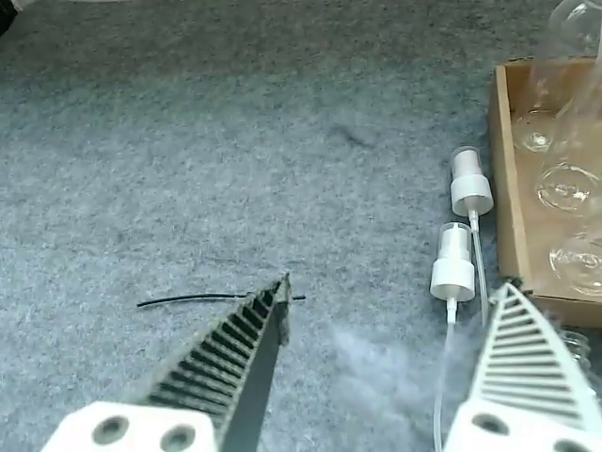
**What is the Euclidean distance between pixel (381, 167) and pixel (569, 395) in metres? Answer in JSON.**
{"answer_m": 0.224}

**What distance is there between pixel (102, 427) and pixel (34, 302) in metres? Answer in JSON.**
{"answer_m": 0.267}

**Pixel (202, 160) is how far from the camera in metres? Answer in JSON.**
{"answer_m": 0.328}

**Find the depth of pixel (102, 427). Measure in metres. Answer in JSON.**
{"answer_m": 0.073}

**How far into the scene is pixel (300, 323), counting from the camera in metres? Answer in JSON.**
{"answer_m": 0.251}

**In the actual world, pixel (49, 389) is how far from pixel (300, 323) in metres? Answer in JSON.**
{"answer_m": 0.160}

